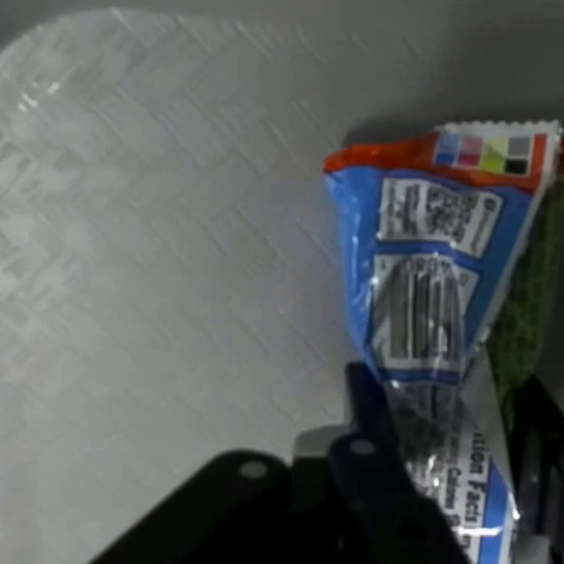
**Relative to the grey tray seen at x=75, y=207, where is the white barcode label seen at x=429, y=212 along the camera's left/right, up/down and forward/back axes? Report lengths in metres. Use signs: + is right and up and forward.**
[+0.073, -0.004, -0.019]

**In this gripper camera view, is the white barcode label seen at x=429, y=212 narrow enough to fit between fingers that open to 0.025 m? Answer yes or no.**
Yes

